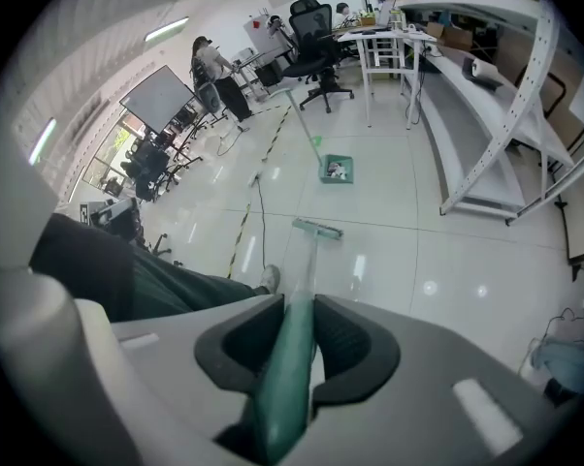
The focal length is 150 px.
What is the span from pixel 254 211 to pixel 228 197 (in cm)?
45.8

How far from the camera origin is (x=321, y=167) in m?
0.97

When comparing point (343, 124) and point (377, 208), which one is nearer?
point (377, 208)

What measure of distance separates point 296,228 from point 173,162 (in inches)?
148.82

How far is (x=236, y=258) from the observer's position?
115.2cm

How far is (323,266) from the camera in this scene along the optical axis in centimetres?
85.7

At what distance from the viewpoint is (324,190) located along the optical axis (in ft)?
3.29

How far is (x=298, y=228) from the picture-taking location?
3.251 ft

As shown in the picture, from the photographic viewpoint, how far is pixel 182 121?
2.38 metres

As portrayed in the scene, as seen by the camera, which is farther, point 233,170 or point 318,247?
point 233,170

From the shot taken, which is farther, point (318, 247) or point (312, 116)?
point (312, 116)

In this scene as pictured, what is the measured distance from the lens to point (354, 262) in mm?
790

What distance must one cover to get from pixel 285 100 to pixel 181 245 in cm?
252.0

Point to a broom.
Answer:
(288,363)

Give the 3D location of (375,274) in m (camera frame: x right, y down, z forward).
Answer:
(0.458, 0.235, 0.723)

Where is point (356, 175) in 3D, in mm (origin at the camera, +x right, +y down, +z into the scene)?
(453, -403, 932)

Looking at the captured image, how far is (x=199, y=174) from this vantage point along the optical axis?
1.98 meters

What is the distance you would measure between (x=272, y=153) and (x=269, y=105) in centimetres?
137.0
